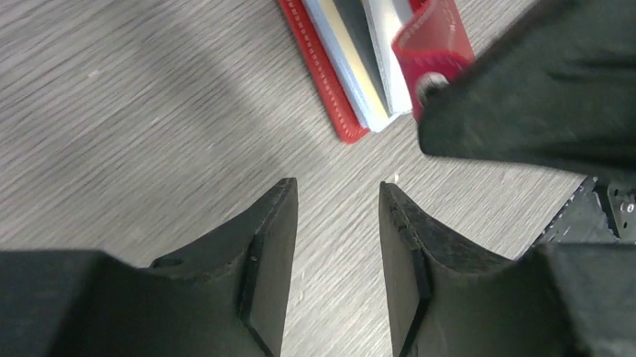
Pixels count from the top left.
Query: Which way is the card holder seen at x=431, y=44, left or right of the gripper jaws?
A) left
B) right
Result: B
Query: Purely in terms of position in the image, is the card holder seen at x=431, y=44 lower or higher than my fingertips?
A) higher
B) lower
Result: A
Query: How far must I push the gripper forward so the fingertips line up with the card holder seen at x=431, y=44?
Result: 5 millimetres.
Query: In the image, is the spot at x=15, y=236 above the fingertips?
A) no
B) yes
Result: A
